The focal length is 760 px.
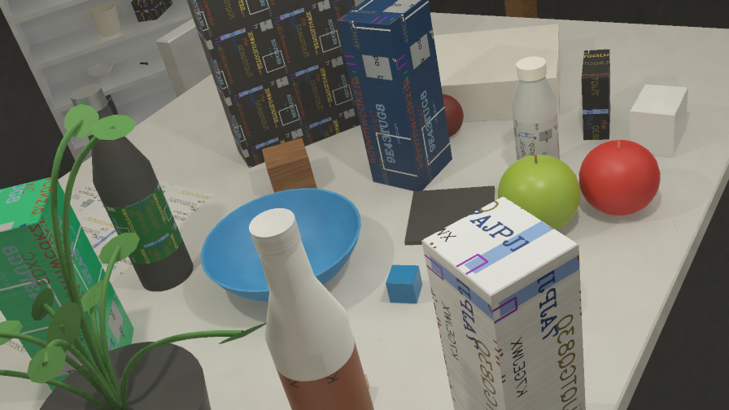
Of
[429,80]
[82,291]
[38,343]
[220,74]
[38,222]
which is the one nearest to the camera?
[38,343]

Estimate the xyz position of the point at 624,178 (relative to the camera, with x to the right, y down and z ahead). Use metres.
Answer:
(0.252, -0.026, 0.734)

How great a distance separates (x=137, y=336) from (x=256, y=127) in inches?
12.92

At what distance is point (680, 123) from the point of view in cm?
84.9

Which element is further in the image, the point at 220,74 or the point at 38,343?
the point at 220,74

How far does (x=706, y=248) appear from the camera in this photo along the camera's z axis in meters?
1.716

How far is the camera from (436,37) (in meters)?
1.095

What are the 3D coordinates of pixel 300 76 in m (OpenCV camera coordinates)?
(-0.082, -0.166, 0.974)

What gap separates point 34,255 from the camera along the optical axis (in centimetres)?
63.2

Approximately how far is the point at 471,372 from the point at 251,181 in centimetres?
53.9

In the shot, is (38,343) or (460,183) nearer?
(38,343)

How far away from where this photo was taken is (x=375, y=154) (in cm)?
89.0

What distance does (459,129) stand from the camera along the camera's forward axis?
0.983 metres

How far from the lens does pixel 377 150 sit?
0.884m

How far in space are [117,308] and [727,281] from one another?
1347 millimetres

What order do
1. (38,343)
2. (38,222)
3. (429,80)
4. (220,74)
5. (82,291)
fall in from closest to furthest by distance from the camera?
(38,343)
(38,222)
(82,291)
(429,80)
(220,74)

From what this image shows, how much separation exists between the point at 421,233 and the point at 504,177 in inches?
4.29

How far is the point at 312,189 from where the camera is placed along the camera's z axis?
84.2 cm

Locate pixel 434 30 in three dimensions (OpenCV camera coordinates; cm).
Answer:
(11.7, -29.1, 125.9)

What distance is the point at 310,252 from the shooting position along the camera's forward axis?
0.825 metres

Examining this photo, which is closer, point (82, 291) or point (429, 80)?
point (82, 291)

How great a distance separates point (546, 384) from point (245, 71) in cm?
59.3

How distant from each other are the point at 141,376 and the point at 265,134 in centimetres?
48.7
